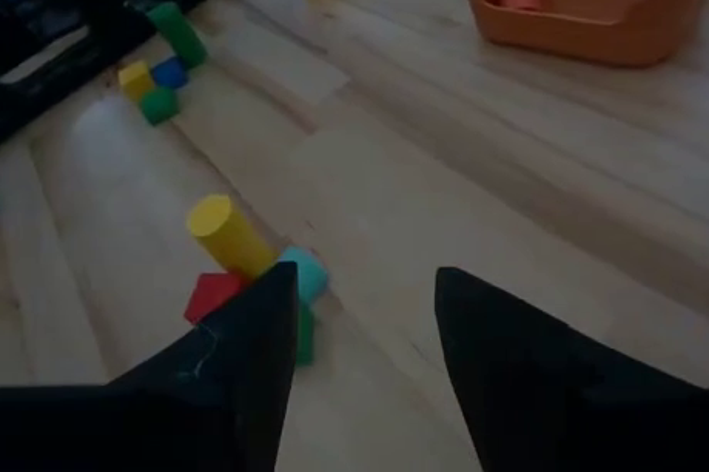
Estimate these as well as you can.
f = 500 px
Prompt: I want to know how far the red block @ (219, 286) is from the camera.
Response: 29.0 cm.

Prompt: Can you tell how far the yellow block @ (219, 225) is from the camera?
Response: Looks like 27.9 cm.

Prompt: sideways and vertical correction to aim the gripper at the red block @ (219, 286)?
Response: Shift 7.3 cm to the left and 9.4 cm down.

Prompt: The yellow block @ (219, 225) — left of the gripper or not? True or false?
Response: true

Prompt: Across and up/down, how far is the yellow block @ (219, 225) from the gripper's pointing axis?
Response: Aligning the claw with the yellow block @ (219, 225) in gripper coordinates takes 7.0 cm to the left and 5.7 cm down.

